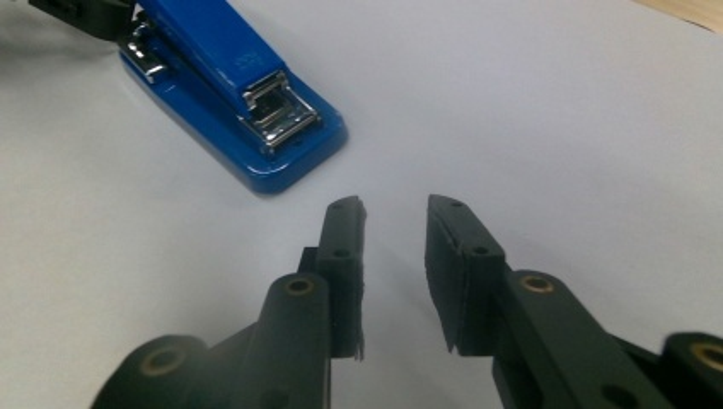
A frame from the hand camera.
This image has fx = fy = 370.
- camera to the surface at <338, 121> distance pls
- 155 mm
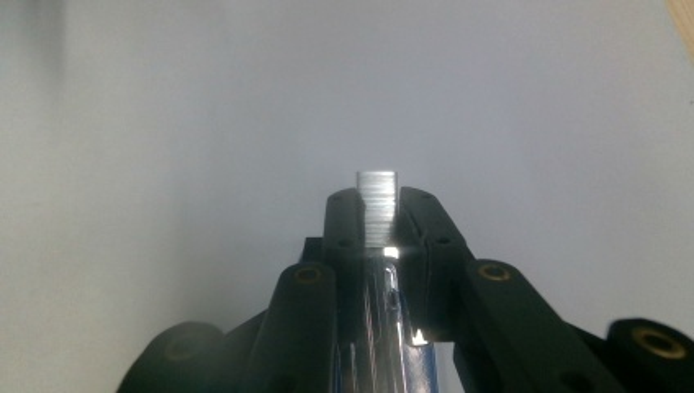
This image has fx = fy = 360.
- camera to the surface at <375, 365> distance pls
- 107 mm
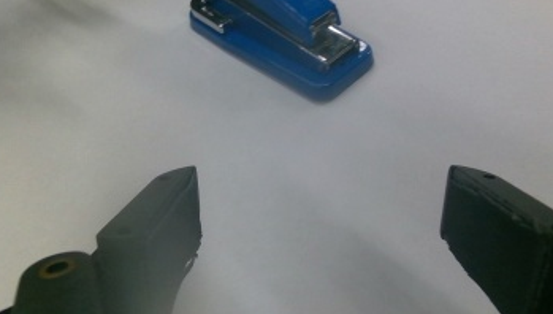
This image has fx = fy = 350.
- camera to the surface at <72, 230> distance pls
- 168 mm
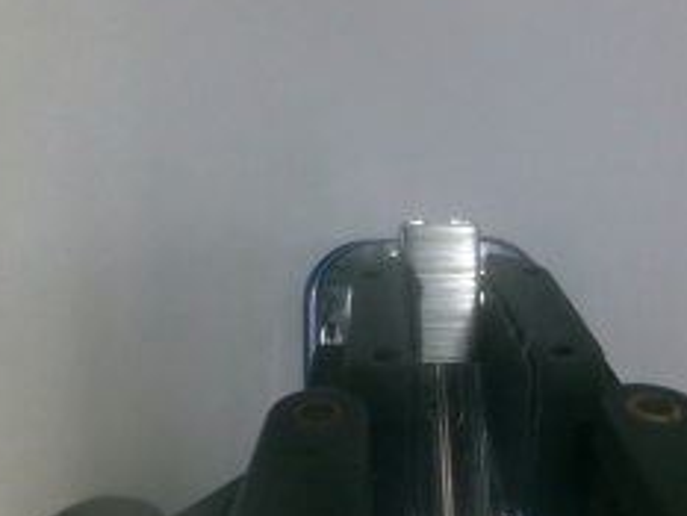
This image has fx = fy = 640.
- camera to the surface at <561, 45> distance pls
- 175 mm
